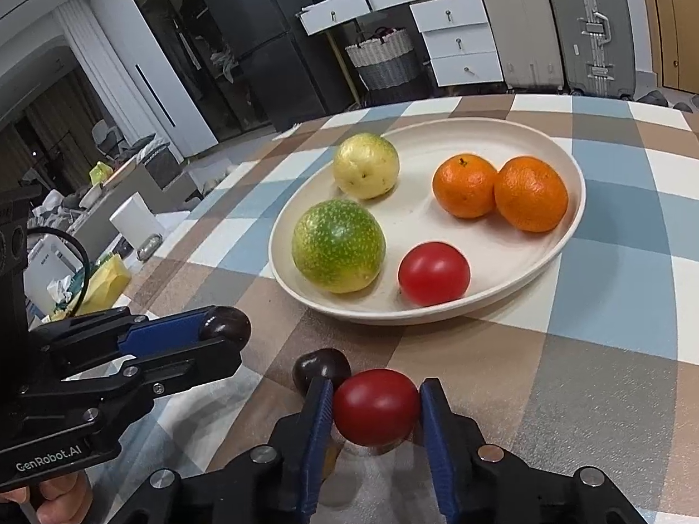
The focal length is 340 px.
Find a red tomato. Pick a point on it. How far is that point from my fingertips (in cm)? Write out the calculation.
Where the fingertips would meet: pixel (377, 401), depth ~ 12.9 cm
Red tomato: pixel (379, 402), depth ~ 10.9 cm
Ahead = object depth - fingertip depth = 10.9 - 12.9 = -2.0 cm
Right of the fingertips ~ 0.0 cm
Down from the fingertips ~ -0.5 cm
Total distance = sqrt(ahead**2 + right**2 + down**2) = sqrt((-2.0)**2 + 0.0**2 + (-0.5)**2) = 2.1 cm
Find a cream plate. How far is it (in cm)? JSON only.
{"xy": [505, 256], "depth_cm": 16.7}
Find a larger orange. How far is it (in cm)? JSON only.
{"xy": [530, 191], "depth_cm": 14.8}
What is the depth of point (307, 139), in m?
0.426
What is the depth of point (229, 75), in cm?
235.7
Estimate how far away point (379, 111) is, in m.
0.401
